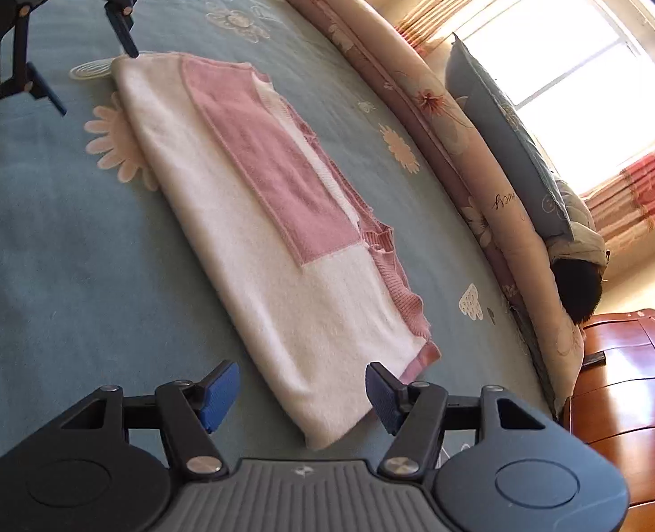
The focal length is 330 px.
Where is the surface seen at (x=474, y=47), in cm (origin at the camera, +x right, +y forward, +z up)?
(119.0, 204.9, 174.9)

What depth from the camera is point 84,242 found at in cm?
18.7

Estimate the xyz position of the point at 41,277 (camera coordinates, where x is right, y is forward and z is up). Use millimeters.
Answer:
(-180, 154, -3)

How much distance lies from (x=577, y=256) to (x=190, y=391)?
104.7 cm

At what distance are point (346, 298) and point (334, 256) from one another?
4.7 cm

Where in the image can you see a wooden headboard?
[624,387]

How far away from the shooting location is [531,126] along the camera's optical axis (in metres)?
1.975

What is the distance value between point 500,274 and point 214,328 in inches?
32.99

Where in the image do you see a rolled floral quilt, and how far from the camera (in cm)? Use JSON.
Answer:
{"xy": [458, 131], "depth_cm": 80.2}

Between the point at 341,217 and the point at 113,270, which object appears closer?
the point at 113,270

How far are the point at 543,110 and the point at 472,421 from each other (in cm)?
268.3

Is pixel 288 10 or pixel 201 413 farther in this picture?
pixel 288 10

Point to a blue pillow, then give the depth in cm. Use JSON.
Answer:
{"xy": [508, 135], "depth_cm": 83.5}

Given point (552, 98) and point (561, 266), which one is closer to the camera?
point (561, 266)

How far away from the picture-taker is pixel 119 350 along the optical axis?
0.174 metres

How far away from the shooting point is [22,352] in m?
0.127

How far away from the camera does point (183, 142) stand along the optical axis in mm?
288

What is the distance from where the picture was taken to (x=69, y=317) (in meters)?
0.159

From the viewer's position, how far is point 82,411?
0.064m

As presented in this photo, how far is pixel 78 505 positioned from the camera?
0.033m
